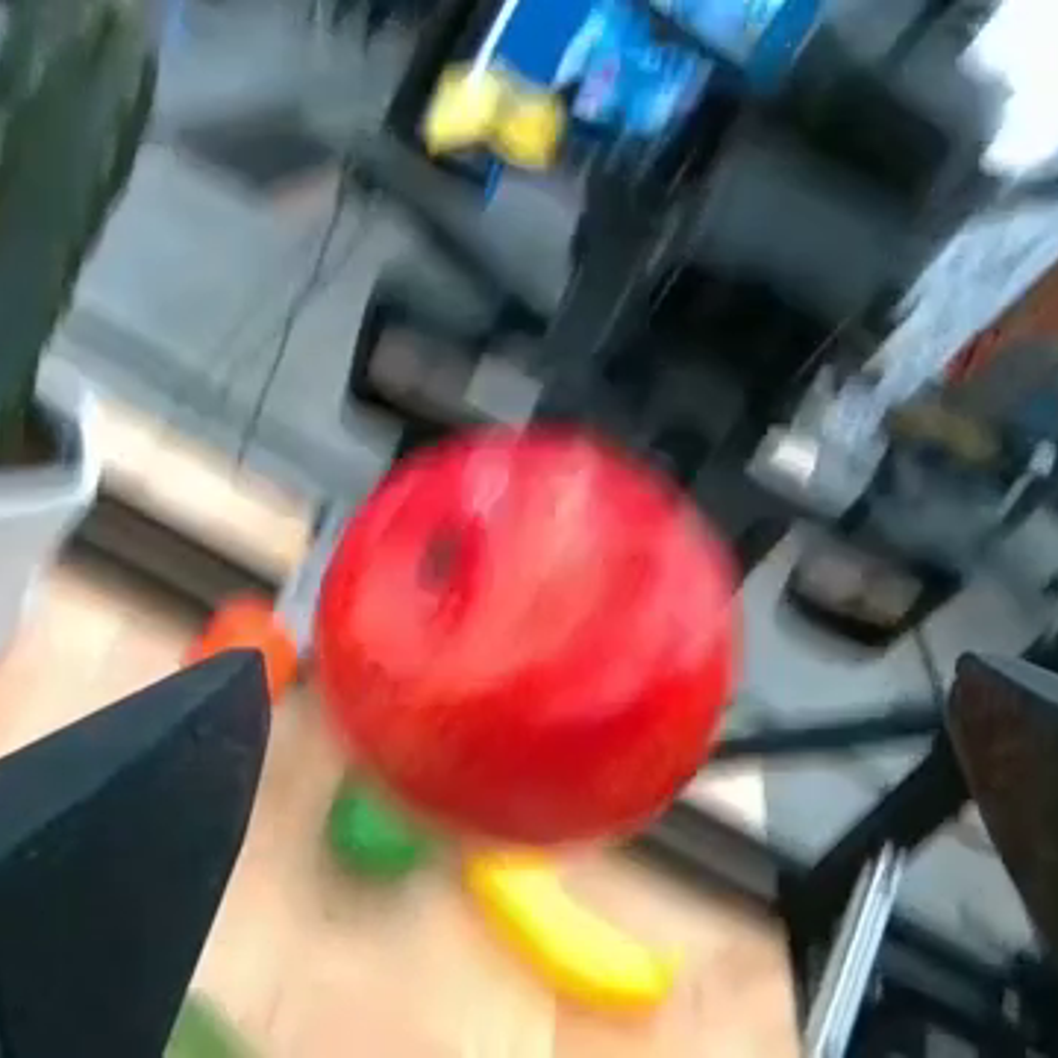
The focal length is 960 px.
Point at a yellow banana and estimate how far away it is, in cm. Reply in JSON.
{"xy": [598, 965], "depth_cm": 54.9}
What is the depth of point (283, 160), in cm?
432.1
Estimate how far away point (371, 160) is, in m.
1.261
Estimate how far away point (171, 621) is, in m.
0.622
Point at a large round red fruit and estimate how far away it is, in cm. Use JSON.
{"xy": [524, 636], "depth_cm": 15.5}
